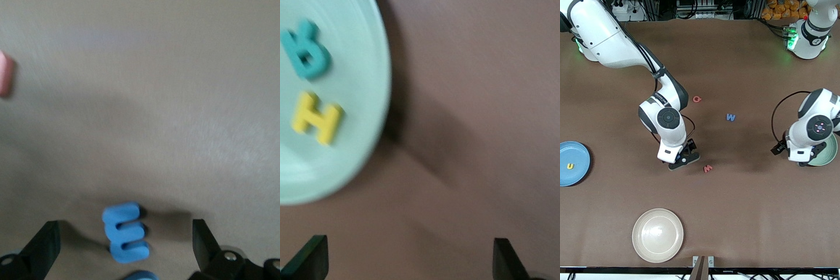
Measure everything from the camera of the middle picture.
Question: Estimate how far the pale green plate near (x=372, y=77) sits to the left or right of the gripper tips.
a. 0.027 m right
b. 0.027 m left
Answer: b.

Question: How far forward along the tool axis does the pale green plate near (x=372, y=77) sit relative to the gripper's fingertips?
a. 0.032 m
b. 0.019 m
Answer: a.

